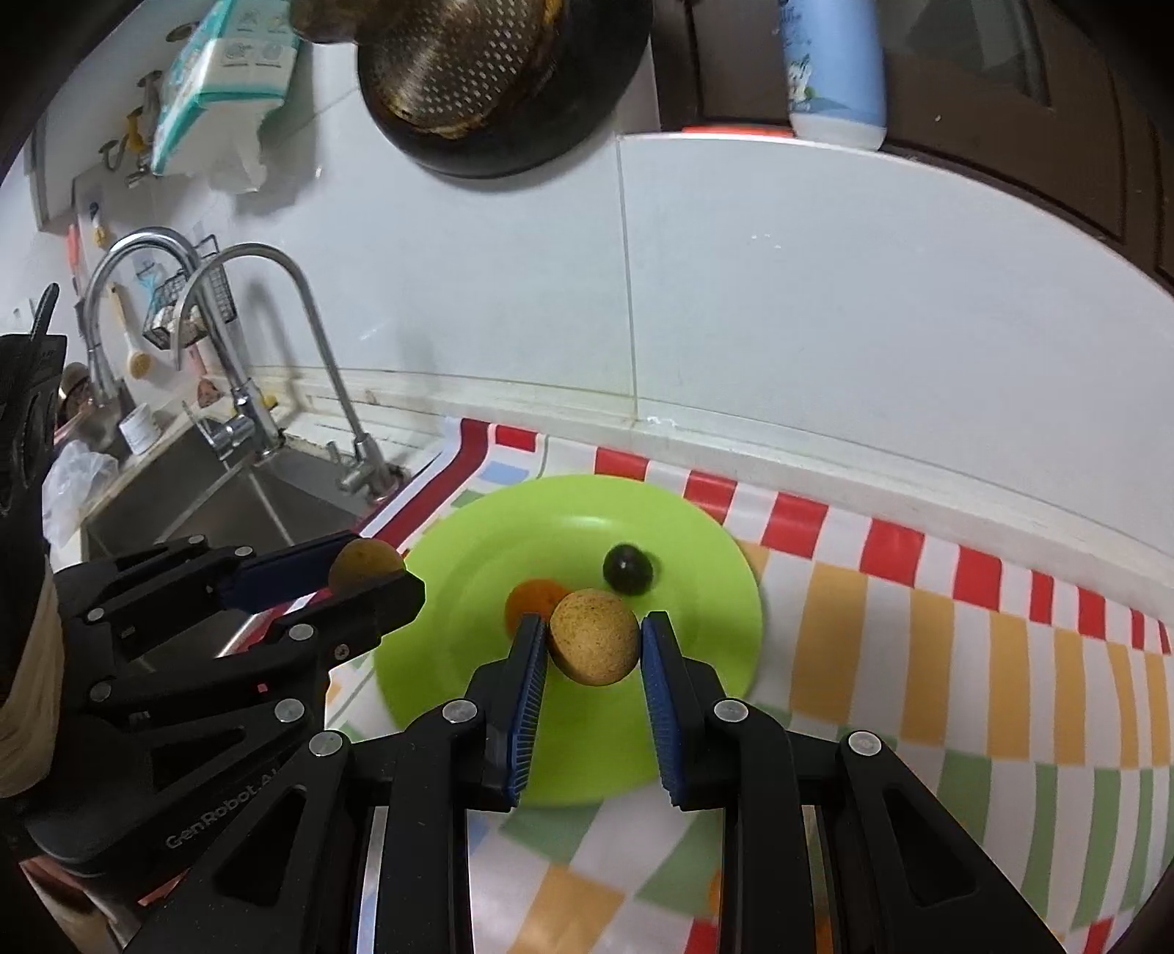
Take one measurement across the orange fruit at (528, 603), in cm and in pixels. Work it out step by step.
True span: about 3.5 cm
Endpoints: (504, 615), (565, 587)
Span in pixels = sqrt((565 - 504)^2 + (615 - 587)^2) = 67 px
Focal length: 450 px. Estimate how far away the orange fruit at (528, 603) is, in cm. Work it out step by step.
Distance = focal length * true span / span in pixels = 450 * 3.5 / 67 = 23.5 cm
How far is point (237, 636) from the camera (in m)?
0.267
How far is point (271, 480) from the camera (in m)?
0.450
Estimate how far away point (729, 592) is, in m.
0.241
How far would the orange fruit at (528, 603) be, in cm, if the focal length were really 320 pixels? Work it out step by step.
Distance = focal length * true span / span in pixels = 320 * 3.5 / 67 = 16.7 cm
